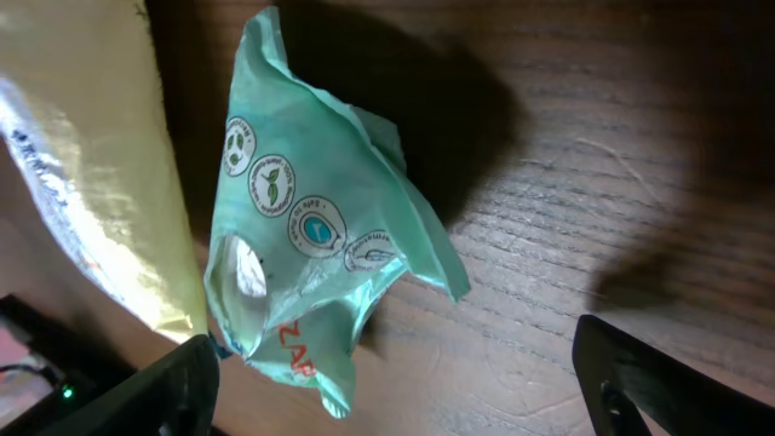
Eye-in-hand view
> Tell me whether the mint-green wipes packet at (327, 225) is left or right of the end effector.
left
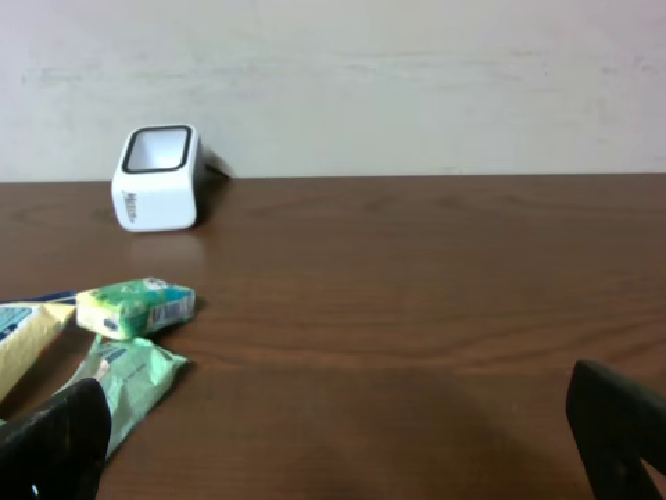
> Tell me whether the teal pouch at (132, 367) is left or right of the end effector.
left
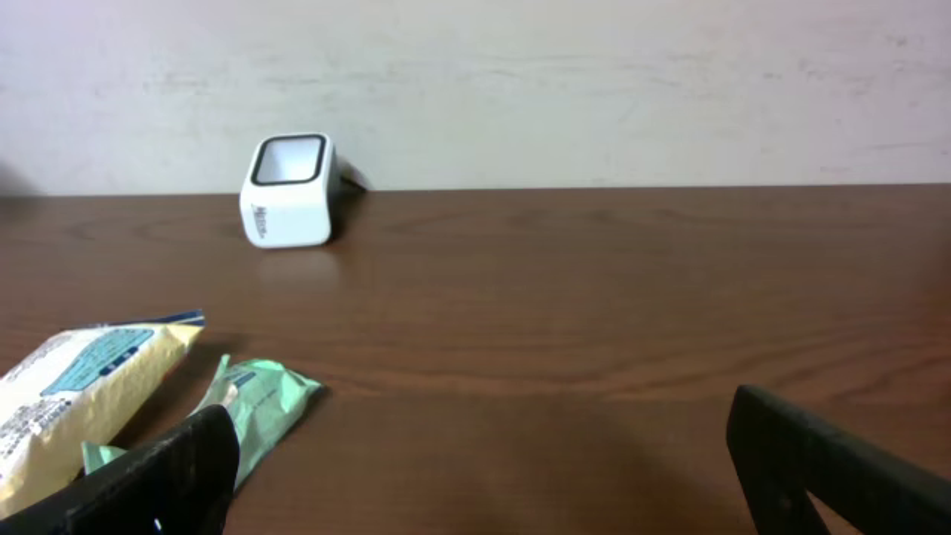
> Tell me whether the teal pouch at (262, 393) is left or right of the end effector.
left
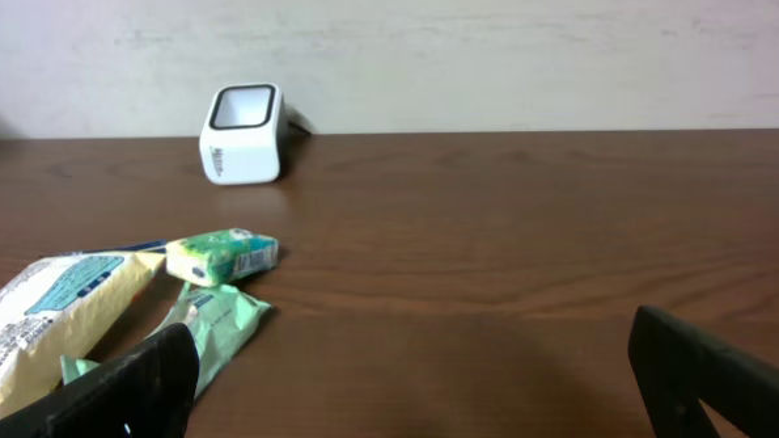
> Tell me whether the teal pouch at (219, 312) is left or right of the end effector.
left
